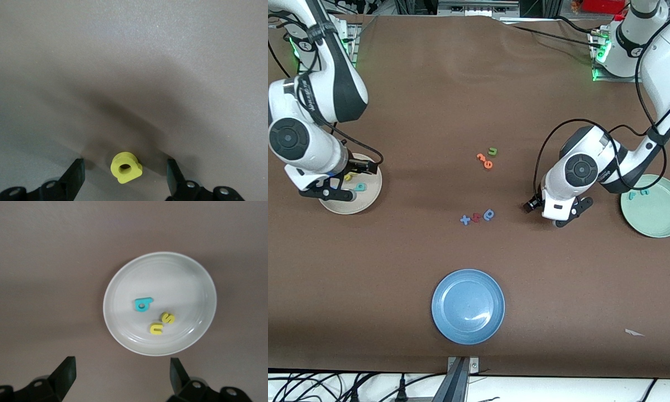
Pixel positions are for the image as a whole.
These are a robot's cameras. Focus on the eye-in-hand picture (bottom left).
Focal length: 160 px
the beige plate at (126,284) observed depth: 11.2 in.
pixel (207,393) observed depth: 3.9 in.
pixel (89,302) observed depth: 11.9 in.
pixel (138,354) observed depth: 13.8 in.
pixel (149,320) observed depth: 12.4 in.
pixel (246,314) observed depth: 12.7 in.
